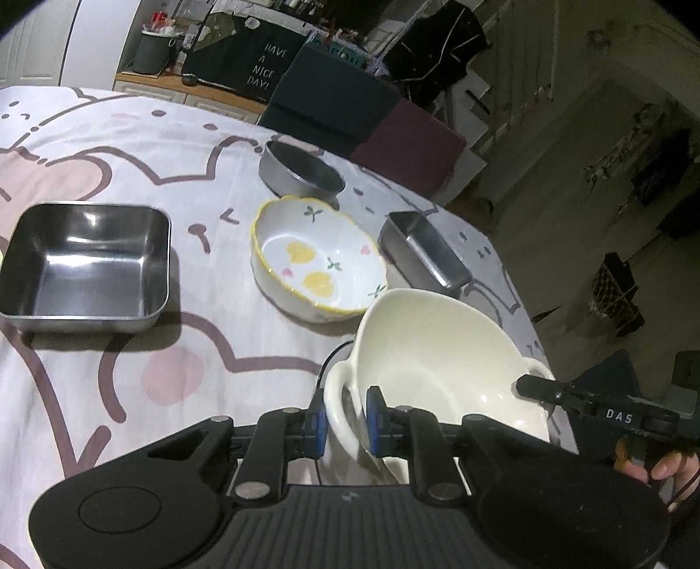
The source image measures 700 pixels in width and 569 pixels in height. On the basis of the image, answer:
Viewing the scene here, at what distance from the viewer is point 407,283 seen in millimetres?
438

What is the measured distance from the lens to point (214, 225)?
0.305m

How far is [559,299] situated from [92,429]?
9.141ft

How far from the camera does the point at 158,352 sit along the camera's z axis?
0.212 m

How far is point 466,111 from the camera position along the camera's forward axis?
1768 millimetres

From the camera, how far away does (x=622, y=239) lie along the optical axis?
5.678ft

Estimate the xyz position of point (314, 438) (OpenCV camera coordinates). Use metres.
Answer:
(-0.011, 0.038, 0.099)

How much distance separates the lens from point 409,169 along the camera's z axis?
6.409ft

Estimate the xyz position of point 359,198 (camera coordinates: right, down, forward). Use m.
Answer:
(0.016, -0.193, 0.496)

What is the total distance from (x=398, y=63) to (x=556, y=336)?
222.2cm

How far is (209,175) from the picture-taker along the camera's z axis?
340 millimetres

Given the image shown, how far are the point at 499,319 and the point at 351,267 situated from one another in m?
0.326

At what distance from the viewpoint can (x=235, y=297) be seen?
0.910ft

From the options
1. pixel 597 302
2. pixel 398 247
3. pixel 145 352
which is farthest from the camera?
pixel 597 302

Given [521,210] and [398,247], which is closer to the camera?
[398,247]

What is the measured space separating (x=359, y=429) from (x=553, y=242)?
2861mm

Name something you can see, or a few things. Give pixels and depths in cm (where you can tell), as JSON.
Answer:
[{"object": "square steel tray", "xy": [85, 261], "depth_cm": 20.5}, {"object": "round steel bowl", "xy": [301, 173]}, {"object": "tablecloth", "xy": [131, 345], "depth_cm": 20.2}, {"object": "cream two-handled bowl", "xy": [441, 363], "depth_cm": 24.4}, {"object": "white scalloped bowl", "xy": [317, 258], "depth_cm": 35.1}]

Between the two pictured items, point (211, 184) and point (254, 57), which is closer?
point (211, 184)
